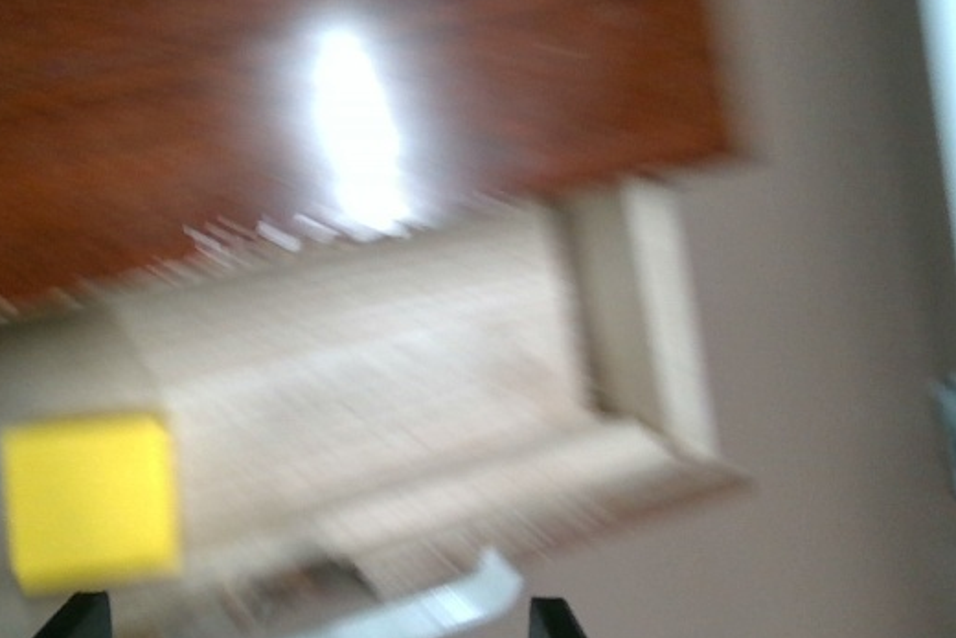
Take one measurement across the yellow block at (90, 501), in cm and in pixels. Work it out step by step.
Physical size ≈ 5.5 cm
Opposite edges: (5, 510), (177, 493)
Apparent size = √((177 − 5)² + (510 − 493)²) = 173 px
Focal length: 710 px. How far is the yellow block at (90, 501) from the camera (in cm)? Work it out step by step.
Distance = focal length × physical size / apparent size = 710 × 5.5 / 173 = 22.6 cm
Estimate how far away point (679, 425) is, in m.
0.277
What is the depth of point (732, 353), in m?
0.480
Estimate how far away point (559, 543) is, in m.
0.266
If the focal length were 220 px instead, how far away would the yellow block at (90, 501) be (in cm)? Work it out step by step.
Distance = focal length × physical size / apparent size = 220 × 5.5 / 173 = 7.0 cm
